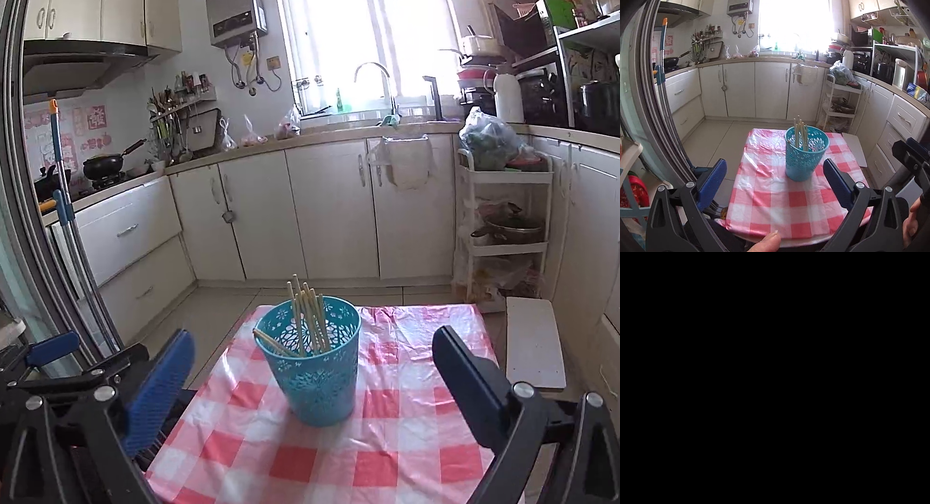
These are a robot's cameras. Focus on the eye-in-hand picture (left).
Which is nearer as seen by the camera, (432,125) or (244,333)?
(244,333)

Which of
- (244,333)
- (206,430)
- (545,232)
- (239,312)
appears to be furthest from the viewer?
(239,312)

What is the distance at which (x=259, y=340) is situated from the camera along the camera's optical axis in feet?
1.116

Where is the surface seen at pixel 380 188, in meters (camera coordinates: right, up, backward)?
(0.307, 0.279, -1.228)

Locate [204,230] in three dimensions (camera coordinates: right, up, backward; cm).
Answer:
(-59.5, 12.2, -156.9)

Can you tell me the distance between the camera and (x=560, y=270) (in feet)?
2.604

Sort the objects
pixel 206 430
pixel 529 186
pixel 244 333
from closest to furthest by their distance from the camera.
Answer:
pixel 206 430, pixel 244 333, pixel 529 186

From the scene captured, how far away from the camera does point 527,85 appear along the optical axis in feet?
3.310

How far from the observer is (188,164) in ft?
4.685

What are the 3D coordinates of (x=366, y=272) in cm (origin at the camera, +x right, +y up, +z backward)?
(28.4, -10.6, -143.2)

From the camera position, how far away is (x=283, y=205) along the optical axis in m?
1.391

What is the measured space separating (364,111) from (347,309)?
1.582m

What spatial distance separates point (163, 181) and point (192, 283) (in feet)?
2.171

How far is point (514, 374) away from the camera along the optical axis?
20.50 inches

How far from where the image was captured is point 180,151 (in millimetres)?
1815

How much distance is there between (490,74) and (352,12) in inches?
39.54

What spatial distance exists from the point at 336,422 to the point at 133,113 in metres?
2.327

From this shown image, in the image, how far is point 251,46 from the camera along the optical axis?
152.3 cm

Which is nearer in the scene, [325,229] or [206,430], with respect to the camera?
[206,430]

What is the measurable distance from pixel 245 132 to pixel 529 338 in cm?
166.1

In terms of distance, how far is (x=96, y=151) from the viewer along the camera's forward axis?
147.7cm

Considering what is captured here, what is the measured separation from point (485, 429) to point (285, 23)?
2090 millimetres

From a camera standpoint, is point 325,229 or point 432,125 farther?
point 325,229
